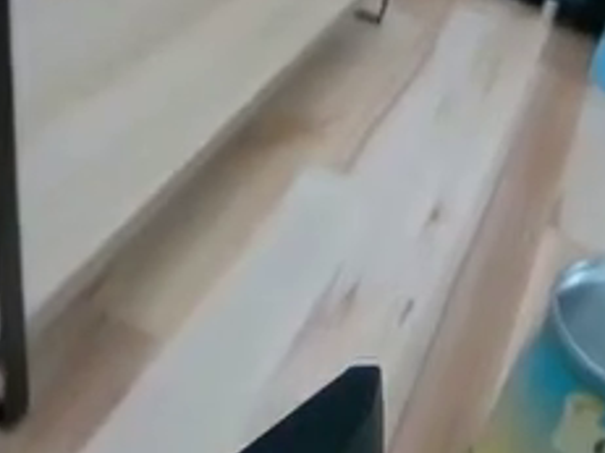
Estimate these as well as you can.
(1) The spot at pixel (323, 352) vs the can at (603, 415): is the first one nearer the camera?
Solution: no
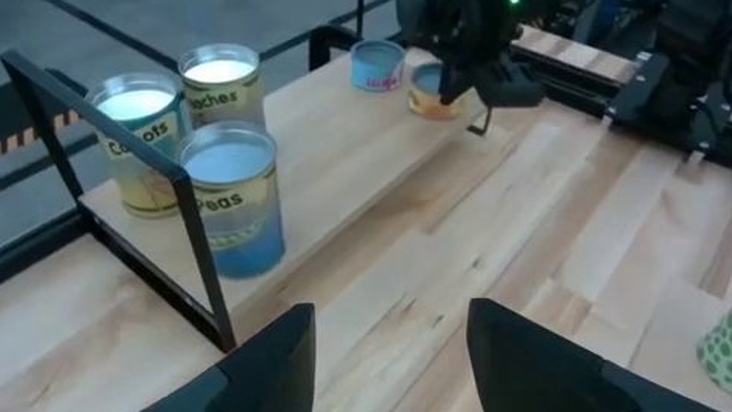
(2) The small blue can at (375, 65) vs the spot at pixel (108, 33): is the first one nearer the camera?
Solution: yes
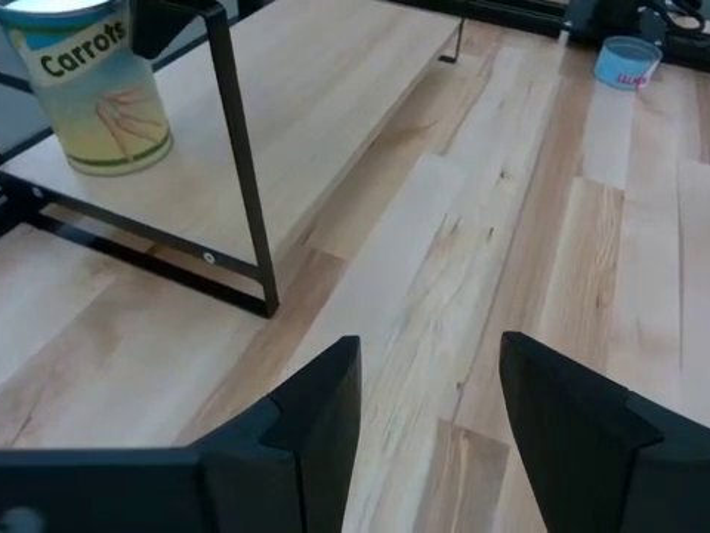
(3) The spot at pixel (704, 61) vs the shelf at (337, 110): is the first one nearer the camera?
Solution: no
